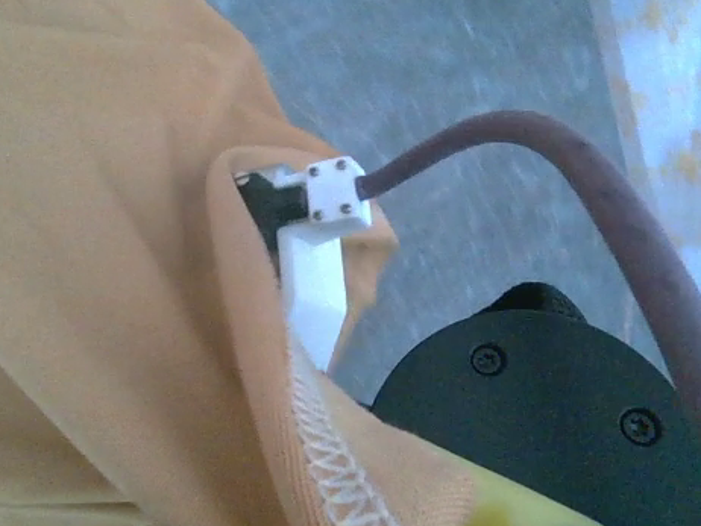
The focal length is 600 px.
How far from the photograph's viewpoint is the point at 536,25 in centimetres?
45.4

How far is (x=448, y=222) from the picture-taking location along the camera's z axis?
0.383 metres

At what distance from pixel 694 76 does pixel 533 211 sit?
0.227 metres

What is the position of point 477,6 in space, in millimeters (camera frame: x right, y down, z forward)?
(90, -182, 415)

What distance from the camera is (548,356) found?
0.106 m

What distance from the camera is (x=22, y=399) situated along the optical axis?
199 mm

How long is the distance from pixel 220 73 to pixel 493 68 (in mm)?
225

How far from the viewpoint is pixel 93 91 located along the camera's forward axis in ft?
0.801

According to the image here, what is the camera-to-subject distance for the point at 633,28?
1.774 feet

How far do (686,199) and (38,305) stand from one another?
1.804 ft

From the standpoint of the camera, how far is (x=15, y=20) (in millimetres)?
241

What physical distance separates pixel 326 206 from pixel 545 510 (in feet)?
0.390

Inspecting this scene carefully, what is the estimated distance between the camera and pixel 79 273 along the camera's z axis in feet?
0.682

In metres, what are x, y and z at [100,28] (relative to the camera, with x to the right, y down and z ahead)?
(-0.106, -0.100, 0.253)

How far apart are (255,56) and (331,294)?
156 mm

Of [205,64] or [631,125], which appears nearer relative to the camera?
[205,64]

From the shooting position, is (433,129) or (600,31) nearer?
(433,129)

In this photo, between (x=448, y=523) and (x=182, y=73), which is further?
(x=182, y=73)

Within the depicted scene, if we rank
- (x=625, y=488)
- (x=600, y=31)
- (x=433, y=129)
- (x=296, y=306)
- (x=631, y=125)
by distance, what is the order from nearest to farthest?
1. (x=625, y=488)
2. (x=296, y=306)
3. (x=433, y=129)
4. (x=600, y=31)
5. (x=631, y=125)

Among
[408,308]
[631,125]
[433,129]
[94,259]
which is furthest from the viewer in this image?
[631,125]

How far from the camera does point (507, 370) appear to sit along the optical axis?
0.346 ft

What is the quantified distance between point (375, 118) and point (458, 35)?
0.103 metres

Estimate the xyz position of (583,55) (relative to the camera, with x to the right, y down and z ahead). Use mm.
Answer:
(196, -174, 489)
